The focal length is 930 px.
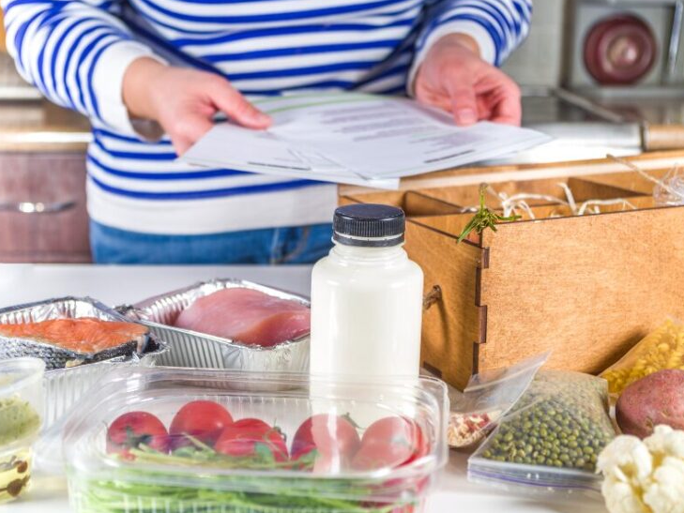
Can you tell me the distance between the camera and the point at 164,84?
1.07 meters

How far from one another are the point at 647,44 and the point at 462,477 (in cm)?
195

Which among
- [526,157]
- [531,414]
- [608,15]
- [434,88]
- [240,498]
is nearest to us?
[240,498]

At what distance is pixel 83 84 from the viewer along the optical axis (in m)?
1.16

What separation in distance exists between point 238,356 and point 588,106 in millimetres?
1616

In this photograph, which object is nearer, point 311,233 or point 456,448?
point 456,448

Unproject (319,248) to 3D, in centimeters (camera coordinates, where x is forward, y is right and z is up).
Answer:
(138, -3, 1)

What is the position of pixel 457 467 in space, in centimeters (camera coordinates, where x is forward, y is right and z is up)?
(72, 9, -16)

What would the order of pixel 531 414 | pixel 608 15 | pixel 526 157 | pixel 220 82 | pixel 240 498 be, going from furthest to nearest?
1. pixel 608 15
2. pixel 526 157
3. pixel 220 82
4. pixel 531 414
5. pixel 240 498

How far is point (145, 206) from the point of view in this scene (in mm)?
1368

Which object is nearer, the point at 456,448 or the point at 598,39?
the point at 456,448

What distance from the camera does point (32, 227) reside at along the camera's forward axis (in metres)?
1.99

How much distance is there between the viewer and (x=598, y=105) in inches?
86.8

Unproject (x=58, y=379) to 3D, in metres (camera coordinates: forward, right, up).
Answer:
(0.71, -0.22, -0.10)

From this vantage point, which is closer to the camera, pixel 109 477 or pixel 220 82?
pixel 109 477

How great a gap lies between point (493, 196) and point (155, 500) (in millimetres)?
555

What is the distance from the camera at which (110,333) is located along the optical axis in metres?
0.78

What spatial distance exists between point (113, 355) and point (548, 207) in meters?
0.47

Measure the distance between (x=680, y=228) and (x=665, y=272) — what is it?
0.04 metres

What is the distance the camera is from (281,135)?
1.02m

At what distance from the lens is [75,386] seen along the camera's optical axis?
0.72m

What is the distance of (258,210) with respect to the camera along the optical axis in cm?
136

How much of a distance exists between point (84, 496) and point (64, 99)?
766 millimetres
